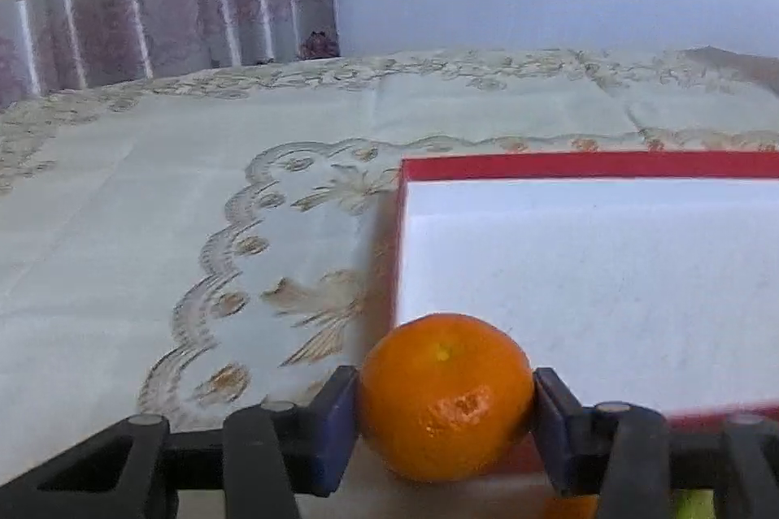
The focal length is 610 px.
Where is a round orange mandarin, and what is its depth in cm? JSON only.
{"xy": [446, 397], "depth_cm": 12.8}
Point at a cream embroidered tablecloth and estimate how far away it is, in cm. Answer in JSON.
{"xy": [101, 247], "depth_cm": 33.1}
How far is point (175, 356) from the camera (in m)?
0.254
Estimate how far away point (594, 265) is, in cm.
30.5
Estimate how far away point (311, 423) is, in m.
0.107
